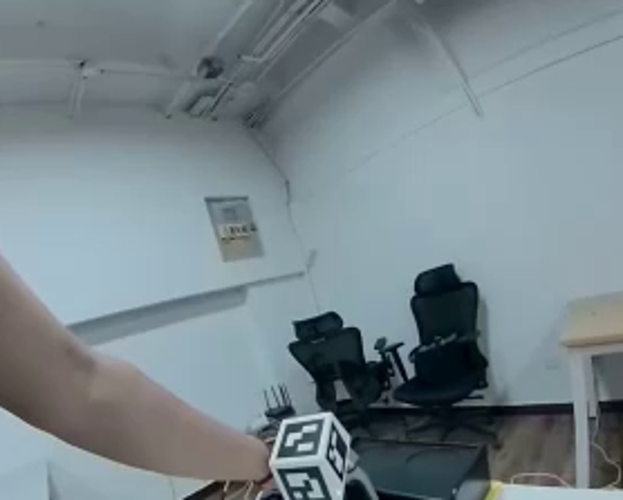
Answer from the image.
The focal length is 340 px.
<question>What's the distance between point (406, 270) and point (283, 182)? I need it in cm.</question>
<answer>Around 141.8 cm.</answer>
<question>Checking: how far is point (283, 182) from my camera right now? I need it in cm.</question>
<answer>That's 323.6 cm.</answer>
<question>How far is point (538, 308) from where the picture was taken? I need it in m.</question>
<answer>I'd say 1.935 m.</answer>
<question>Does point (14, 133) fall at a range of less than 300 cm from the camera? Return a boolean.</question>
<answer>True</answer>
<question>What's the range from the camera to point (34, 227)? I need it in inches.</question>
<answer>Approximately 65.2 in.</answer>
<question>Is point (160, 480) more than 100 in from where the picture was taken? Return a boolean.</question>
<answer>False</answer>
